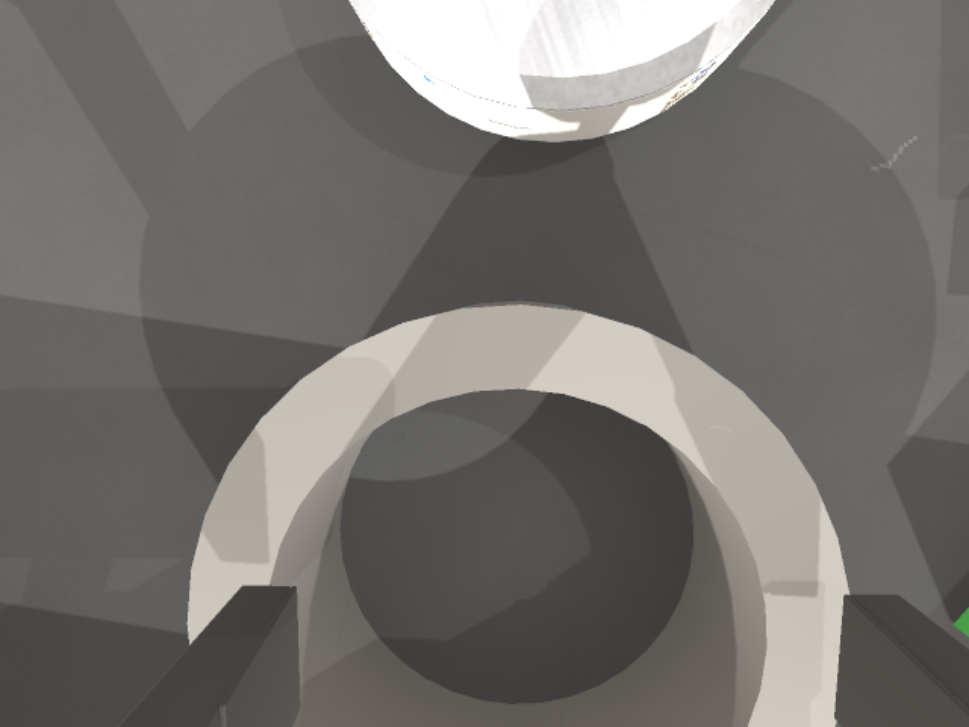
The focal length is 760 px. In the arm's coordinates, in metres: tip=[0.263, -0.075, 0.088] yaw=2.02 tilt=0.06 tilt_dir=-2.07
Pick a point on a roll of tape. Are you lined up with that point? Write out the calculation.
Roll of tape: at (735, 592)
Where the gripper would land: (549, 516)
Error right in the picture: about 0.030 m
Error up in the picture: about -0.004 m
Picture right, in the arm's axes = (cos(yaw), sin(yaw)) = (cos(2.02), sin(2.02)) = (-0.434, 0.901)
Picture up, in the arm's axes = (-sin(yaw), cos(yaw)) = (-0.901, -0.434)
Move = error right * picture right + error up * picture up = 0.030 * (-0.434, 0.901) + (-0.004) * (-0.901, -0.434) = (-0.009, 0.029) m
New position = tip + move = (0.263, -0.075) + (-0.009, 0.029) = (0.254, -0.046) m
Distance to move = sqrt((-0.009)^2 + 0.029^2) = 0.030 m
Lined up (within 0.02 m)? 0.030 >= 0.02, so no
